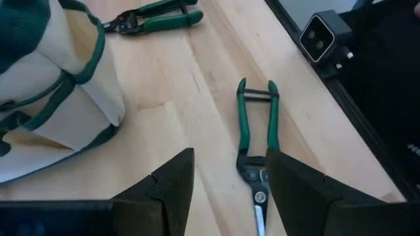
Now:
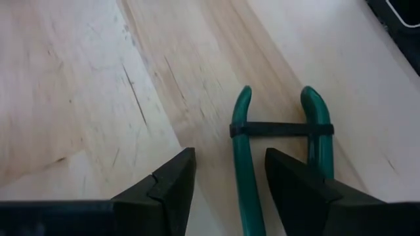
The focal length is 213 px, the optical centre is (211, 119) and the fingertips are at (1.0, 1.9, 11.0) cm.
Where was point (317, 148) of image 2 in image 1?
[272, 105]
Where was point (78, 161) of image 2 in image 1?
[169, 105]
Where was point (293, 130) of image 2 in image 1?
[262, 96]
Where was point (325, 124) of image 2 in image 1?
[275, 93]
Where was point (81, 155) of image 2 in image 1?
[170, 102]
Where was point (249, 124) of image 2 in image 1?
[245, 91]
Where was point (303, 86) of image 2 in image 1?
[268, 80]
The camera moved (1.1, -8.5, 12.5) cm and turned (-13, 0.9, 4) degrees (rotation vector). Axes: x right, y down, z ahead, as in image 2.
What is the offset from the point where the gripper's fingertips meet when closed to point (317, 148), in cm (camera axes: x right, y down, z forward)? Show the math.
In image 1: (272, 105)
Lens distortion: small
Without the rotation = (272, 105) rotated by (13, -0.9, -4) degrees = (268, 51)
Parallax in y = 51 - 148 = -97 px
Pixels from centre = 51 - 119 = -68 px
Depth = (focal length × move down - pixels from centre × move ahead) / parallax = (213 × (-8.5) - (-68) × 12.5) / (-97) = (-1810.5 - (-850)) / (-97) = -960.5 / (-97) = 9.9 cm
Right of the camera = (x - centre x) × depth / focal length = (317 - 211) × 9.9 / 213 = 4.9 cm
Down from the camera = (y - centre y) × depth / focal length = (148 - 119) × 9.9 / 213 = 1.3 cm
Offset = (right, down, depth) - fingertips = (4.9, 1.3, 9.9) - (1.0, 1.9, 11.0) = (3.9, -0.6, -1.1) cm
Would closing now pinch that exact spot? maybe
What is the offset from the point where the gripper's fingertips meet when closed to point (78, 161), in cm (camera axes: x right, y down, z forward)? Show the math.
In image 1: (169, 105)
Lens distortion: small
Without the rotation = (169, 105) rotated by (13, -0.9, -4) degrees = (161, 58)
Parallax in y = 58 - 161 = -103 px
Pixels from centre = 58 - 119 = -61 px
Depth = (focal length × move down - pixels from centre × move ahead) / parallax = (213 × (-8.5) - (-61) × 12.5) / (-103) = (-1810.5 - (-762.5)) / (-103) = -1048 / (-103) = 10.2 cm
Right of the camera = (x - centre x) × depth / focal length = (78 - 211) × 10.2 / 213 = -6.4 cm
Down from the camera = (y - centre y) × depth / focal length = (161 - 119) × 10.2 / 213 = 2.0 cm
Offset = (right, down, depth) - fingertips = (-6.4, 2.0, 10.2) - (1.0, 1.9, 11.0) = (-7.4, 0.1, -0.8) cm
Would closing now pinch that exact spot? no
